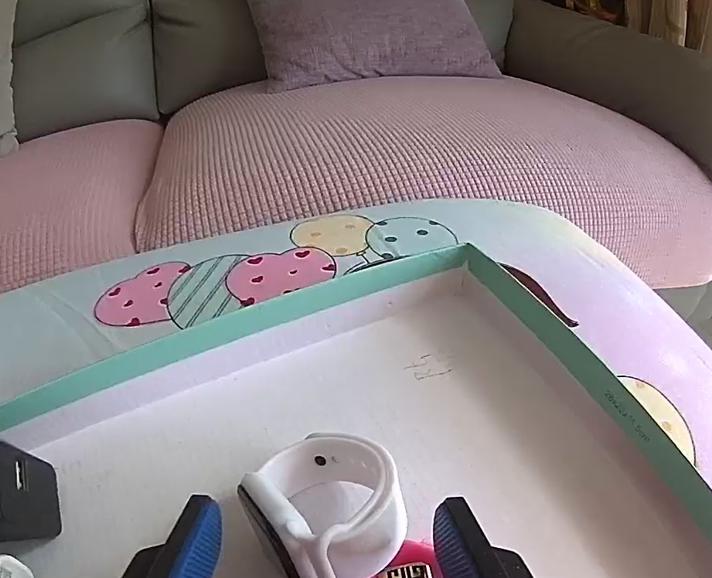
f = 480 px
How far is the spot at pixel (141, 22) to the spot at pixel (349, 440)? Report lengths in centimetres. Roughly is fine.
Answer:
91 cm
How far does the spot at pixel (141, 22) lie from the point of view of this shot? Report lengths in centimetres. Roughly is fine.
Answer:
74 cm
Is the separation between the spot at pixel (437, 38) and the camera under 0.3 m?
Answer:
no
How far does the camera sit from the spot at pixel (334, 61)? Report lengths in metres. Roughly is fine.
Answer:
0.67 m
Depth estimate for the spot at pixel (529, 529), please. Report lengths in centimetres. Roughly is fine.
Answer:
14 cm
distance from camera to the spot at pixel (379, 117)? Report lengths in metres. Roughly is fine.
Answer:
0.52 m
